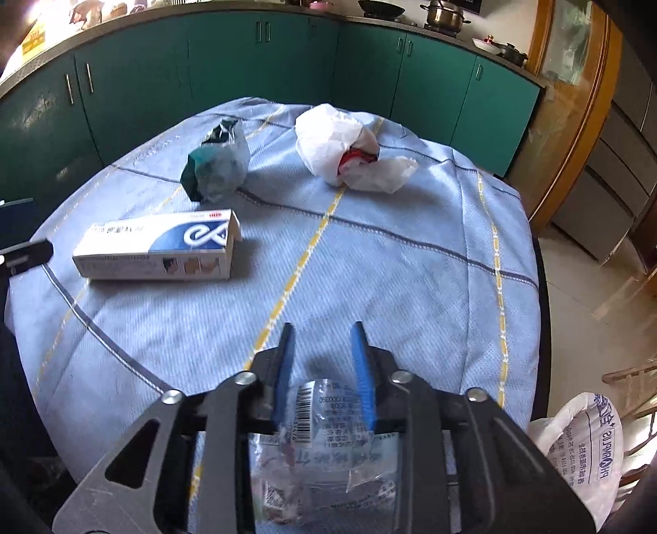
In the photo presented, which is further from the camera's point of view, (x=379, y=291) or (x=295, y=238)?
(x=295, y=238)

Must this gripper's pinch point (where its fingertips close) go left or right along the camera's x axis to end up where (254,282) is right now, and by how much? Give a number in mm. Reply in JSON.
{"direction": "left", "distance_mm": 47}

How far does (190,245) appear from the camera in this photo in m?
0.146

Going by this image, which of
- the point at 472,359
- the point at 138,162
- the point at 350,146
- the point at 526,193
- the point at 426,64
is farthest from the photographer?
the point at 426,64

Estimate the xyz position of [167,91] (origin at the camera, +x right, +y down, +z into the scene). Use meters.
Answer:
(-0.482, -0.535, 0.521)

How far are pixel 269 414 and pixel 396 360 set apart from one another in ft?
0.303

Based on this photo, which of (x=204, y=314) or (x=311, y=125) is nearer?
(x=204, y=314)

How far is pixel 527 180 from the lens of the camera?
0.939 meters

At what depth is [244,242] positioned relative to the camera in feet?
0.589

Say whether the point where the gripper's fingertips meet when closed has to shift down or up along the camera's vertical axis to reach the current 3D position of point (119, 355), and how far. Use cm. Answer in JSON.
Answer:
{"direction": "down", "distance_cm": 2.1}

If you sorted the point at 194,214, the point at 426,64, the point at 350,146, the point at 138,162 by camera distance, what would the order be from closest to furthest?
the point at 194,214 < the point at 350,146 < the point at 138,162 < the point at 426,64

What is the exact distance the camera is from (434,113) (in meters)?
1.245

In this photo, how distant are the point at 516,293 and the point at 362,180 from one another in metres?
0.171

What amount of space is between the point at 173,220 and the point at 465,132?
165.7cm

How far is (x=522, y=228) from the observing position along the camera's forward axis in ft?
0.749

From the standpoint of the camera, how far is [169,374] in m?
0.115

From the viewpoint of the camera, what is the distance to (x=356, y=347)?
0.356 feet

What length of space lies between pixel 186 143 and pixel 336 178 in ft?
0.764

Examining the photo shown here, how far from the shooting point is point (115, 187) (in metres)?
0.219

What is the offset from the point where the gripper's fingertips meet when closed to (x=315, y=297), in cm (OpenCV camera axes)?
(-0.7, -1.7, 2.7)

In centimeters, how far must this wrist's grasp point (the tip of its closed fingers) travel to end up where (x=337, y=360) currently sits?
1.7

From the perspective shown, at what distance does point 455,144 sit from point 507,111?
438 millimetres

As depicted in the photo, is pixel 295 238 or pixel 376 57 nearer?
pixel 295 238

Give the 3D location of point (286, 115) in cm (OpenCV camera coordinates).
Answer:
(-5.7, -22.3, 32.4)

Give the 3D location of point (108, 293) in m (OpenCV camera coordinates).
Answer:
(-0.165, 0.021, 0.139)

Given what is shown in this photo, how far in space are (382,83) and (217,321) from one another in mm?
1670

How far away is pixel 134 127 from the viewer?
1.605ft
